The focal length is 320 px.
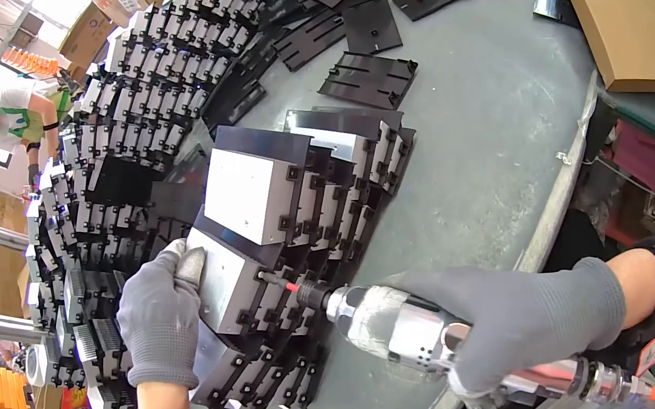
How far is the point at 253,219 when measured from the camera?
0.24m

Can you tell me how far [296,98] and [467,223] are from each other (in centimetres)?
32.8

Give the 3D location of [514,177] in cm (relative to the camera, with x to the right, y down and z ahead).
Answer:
(20.3, -3.4, 30.8)

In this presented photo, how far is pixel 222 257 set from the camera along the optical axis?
0.800ft

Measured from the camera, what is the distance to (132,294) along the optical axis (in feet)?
0.66

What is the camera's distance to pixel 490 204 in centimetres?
31.3

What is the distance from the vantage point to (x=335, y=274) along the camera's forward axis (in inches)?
12.65

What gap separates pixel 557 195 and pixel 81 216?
75.0 centimetres

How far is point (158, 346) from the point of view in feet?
0.59

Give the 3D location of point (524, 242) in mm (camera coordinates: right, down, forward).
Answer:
(206, 35, 290)

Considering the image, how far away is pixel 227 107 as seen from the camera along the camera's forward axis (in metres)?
0.55

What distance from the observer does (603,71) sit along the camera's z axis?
269 mm

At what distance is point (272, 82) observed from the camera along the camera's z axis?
0.54 meters

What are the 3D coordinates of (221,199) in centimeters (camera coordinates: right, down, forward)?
(-8.9, -0.5, 26.2)
